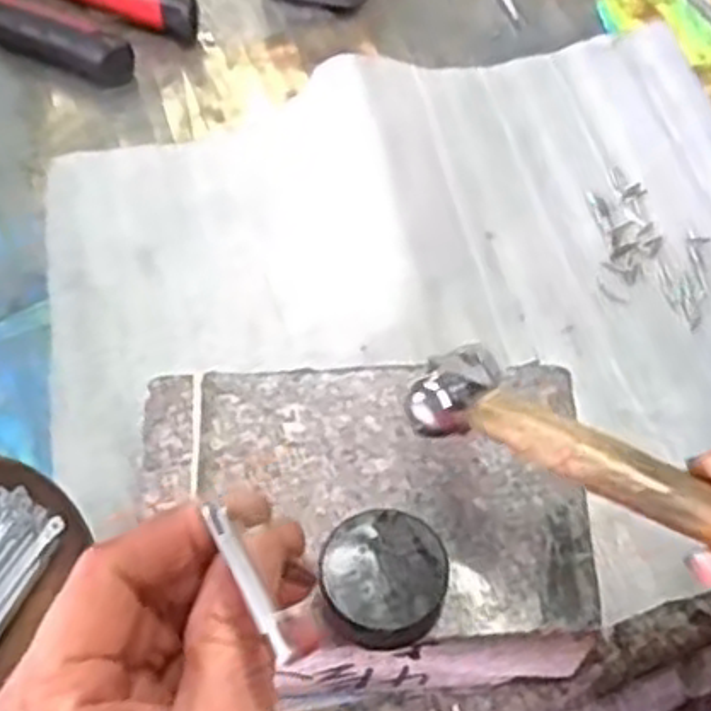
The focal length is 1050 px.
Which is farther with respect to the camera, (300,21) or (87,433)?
(300,21)

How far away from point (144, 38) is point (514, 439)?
1.084ft

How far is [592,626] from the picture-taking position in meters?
0.319

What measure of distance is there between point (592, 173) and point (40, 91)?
0.266 metres

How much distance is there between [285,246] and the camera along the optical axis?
465mm

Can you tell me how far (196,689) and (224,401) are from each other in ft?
0.448

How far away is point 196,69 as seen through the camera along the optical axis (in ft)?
1.711

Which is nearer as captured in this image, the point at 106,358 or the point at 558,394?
the point at 558,394

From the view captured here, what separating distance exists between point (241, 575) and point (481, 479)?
0.127 meters

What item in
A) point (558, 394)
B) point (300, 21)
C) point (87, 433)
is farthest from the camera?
point (300, 21)

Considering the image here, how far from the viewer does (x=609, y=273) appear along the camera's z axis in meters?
0.465

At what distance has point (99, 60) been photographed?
1.654 ft

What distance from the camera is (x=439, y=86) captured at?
49.5 cm

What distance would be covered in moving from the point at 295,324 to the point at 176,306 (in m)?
0.051

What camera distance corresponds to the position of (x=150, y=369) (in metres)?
0.431

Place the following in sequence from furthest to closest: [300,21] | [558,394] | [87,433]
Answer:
[300,21] → [87,433] → [558,394]

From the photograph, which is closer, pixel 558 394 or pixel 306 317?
pixel 558 394

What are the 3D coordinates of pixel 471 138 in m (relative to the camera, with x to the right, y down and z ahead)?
(0.054, -0.099, 0.488)

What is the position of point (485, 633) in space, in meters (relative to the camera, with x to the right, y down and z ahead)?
(0.040, 0.085, 0.319)

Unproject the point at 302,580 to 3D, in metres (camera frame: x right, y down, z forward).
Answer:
(-0.014, 0.060, 0.280)

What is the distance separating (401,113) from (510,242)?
7.5cm

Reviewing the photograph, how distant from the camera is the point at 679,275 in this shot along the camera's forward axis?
18.25 inches

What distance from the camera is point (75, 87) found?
0.519 metres
